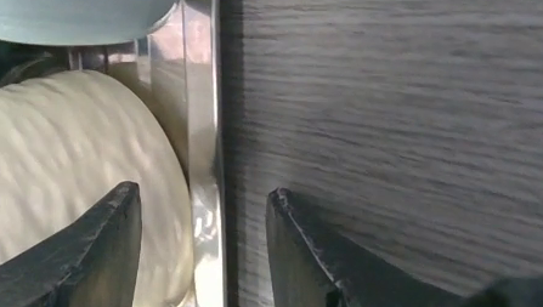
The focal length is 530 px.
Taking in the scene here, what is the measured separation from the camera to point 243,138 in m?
0.155

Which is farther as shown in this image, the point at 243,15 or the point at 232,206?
the point at 232,206

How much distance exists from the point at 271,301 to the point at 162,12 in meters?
0.093

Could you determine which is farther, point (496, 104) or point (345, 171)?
point (345, 171)

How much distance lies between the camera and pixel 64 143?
0.440 ft

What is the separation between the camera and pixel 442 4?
0.367 ft

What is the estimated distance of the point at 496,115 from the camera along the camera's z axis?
11.1cm

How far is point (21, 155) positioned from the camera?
12.7 cm

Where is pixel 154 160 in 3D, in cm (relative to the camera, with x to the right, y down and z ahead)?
(-3.4, 0.2, 15.0)

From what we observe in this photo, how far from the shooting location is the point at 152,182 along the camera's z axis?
14.9 cm

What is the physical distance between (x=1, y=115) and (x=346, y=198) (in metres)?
0.092

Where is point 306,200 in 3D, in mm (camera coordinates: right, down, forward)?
(9, 13, 146)

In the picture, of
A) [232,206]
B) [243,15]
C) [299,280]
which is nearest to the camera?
[299,280]

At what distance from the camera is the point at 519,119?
109 mm

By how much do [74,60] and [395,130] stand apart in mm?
110

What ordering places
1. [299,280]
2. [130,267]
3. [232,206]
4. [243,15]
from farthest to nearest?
[232,206], [243,15], [130,267], [299,280]

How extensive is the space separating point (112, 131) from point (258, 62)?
0.148ft

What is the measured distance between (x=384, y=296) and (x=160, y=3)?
0.083m

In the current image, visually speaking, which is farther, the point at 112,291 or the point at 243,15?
the point at 243,15

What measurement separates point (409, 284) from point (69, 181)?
0.293ft

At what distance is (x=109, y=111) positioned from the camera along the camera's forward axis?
147 mm

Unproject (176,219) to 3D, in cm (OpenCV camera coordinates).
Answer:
(-2.9, 2.0, 15.6)

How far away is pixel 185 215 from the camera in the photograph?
15.8cm
